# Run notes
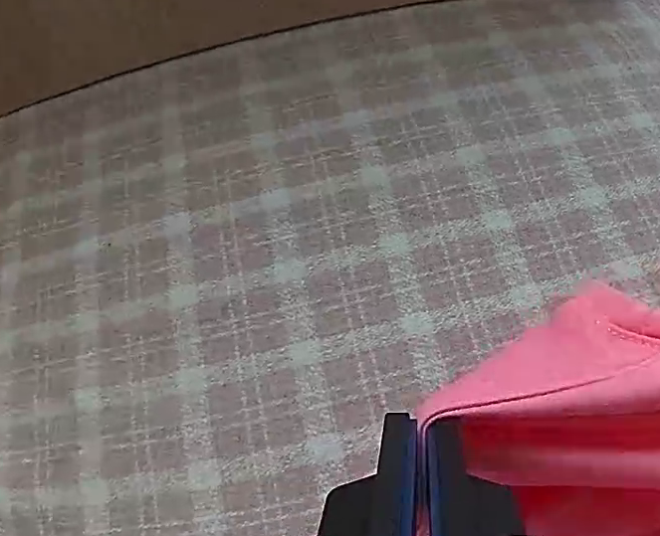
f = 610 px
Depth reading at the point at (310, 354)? 9.3 in.
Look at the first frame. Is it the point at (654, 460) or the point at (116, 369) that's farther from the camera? The point at (116, 369).
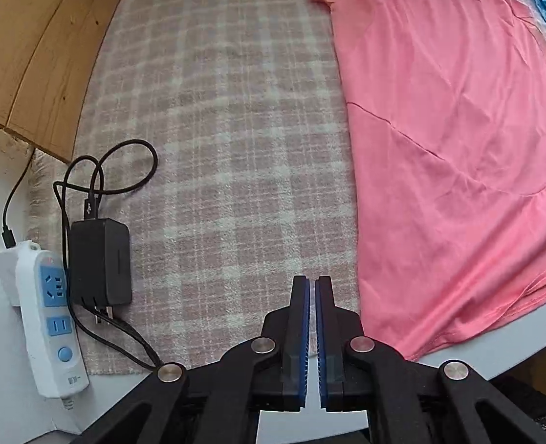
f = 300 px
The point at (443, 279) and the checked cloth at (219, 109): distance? 9.4 in.
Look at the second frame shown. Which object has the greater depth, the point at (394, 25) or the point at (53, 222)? The point at (394, 25).
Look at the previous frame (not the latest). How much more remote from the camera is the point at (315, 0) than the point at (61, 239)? 2.7 in.
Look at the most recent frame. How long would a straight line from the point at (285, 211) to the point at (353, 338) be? 6.2 in.
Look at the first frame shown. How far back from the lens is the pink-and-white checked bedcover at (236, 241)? 10.7 in.
